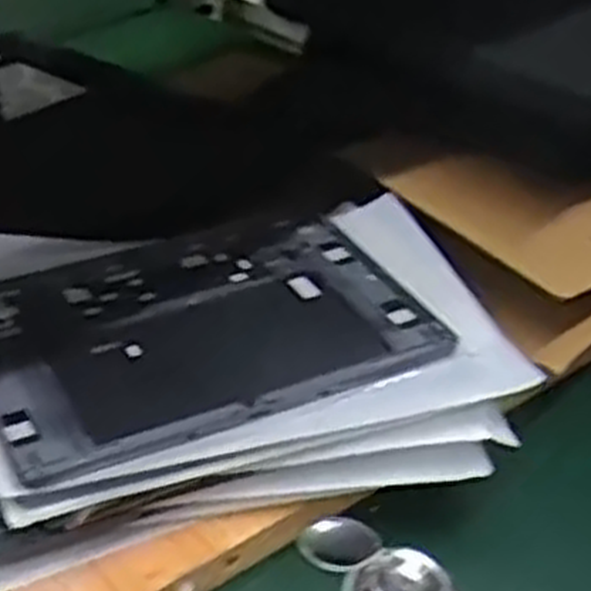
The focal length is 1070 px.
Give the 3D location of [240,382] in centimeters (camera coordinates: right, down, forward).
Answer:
(-2.9, 4.7, 57.1)

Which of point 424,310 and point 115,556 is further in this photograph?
point 424,310

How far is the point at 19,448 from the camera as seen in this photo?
0.522m

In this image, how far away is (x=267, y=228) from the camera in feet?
2.283

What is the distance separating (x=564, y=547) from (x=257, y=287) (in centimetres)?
28.3

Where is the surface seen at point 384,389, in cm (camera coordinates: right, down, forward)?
(4.6, 5.0, 57.3)

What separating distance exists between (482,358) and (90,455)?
21.7 centimetres

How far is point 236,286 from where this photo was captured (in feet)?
2.108

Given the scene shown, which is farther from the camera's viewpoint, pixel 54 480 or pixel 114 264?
pixel 114 264

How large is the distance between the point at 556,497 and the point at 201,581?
28.9cm

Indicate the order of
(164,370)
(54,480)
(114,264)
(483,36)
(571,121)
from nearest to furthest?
(54,480)
(164,370)
(114,264)
(571,121)
(483,36)

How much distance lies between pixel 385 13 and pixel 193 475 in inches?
36.43

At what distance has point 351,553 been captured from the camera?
450mm

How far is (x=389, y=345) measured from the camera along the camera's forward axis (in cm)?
60.4

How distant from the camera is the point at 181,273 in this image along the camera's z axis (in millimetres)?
656

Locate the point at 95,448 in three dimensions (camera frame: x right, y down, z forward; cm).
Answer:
(-10.0, 7.6, 52.7)

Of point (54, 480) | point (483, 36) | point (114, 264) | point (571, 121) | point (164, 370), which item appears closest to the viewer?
point (54, 480)

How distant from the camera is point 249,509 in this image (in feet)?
1.851

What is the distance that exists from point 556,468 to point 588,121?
0.285 metres

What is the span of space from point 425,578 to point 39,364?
0.247 m

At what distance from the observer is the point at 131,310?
0.626 meters

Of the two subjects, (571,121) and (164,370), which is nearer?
(164,370)

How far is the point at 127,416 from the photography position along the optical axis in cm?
54.7
